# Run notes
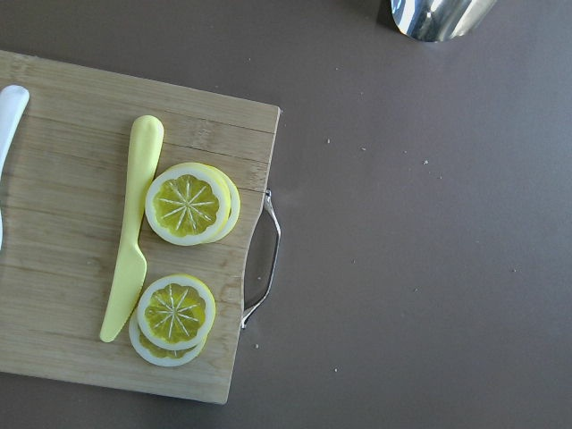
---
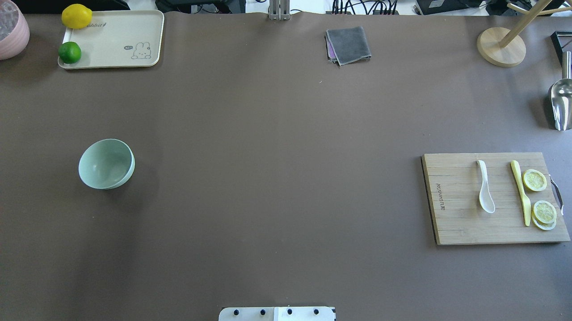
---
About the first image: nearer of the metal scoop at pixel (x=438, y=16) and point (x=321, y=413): metal scoop at pixel (x=438, y=16)
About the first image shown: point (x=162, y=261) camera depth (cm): 31.2
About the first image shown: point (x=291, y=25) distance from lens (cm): 31.5
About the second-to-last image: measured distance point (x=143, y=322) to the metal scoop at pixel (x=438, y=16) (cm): 31.4
